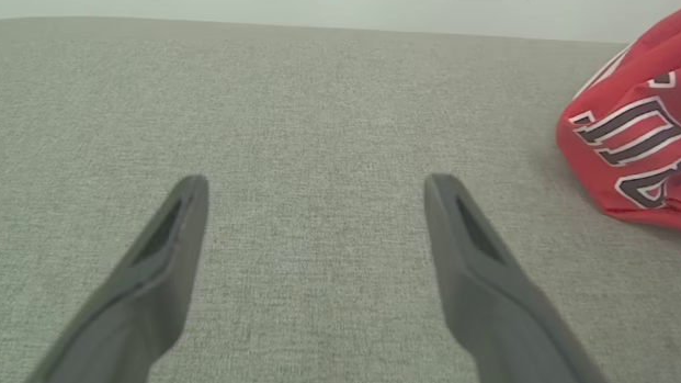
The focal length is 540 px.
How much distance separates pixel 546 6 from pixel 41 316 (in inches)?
24.97

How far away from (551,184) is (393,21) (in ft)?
1.344

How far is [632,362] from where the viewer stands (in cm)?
22.3

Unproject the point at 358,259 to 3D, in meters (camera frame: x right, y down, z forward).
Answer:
(0.008, 0.031, 0.246)

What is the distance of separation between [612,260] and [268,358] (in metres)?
0.168

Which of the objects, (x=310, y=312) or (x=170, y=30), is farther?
(x=170, y=30)

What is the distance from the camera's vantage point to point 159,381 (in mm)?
200

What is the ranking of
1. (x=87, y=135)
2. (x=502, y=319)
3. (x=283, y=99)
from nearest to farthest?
(x=502, y=319)
(x=87, y=135)
(x=283, y=99)

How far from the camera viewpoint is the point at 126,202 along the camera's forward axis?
0.860 feet

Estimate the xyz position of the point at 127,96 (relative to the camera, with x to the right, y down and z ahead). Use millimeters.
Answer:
(-141, -63, 342)

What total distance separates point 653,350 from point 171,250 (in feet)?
0.719

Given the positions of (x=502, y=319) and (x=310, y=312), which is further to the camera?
(x=310, y=312)

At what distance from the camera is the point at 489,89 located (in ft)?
1.244

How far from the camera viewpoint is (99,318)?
73mm

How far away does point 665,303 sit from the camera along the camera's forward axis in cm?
24.4

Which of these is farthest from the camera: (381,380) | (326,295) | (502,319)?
(326,295)

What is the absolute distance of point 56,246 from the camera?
0.787ft

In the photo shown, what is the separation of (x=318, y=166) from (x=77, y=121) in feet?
0.512

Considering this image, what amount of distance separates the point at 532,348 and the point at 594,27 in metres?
0.699

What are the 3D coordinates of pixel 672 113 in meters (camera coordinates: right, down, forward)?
(0.158, -0.037, 0.257)

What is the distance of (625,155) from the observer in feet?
0.858

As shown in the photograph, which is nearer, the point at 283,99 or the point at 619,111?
the point at 619,111

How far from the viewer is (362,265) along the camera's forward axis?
245 mm
